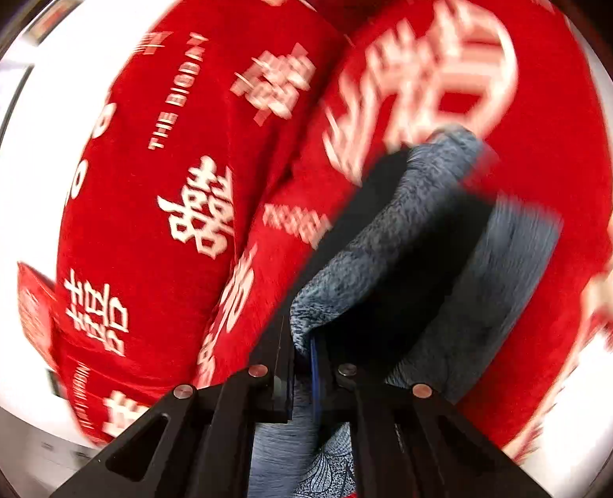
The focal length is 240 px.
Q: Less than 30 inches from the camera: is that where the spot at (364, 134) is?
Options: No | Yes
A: Yes
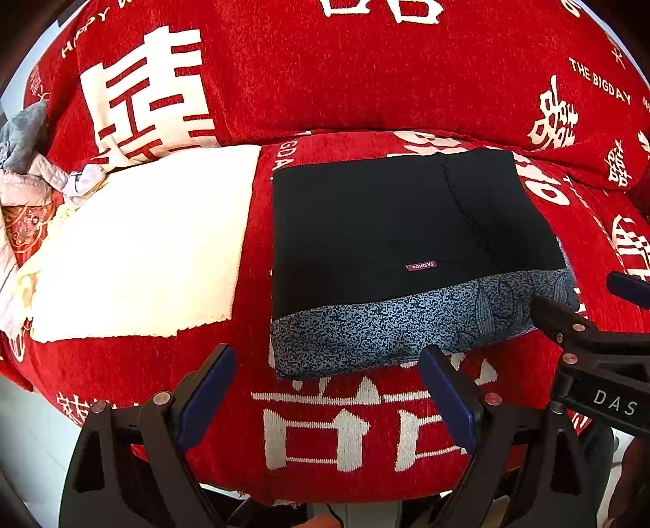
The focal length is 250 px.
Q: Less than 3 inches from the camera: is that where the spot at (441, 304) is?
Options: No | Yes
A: No
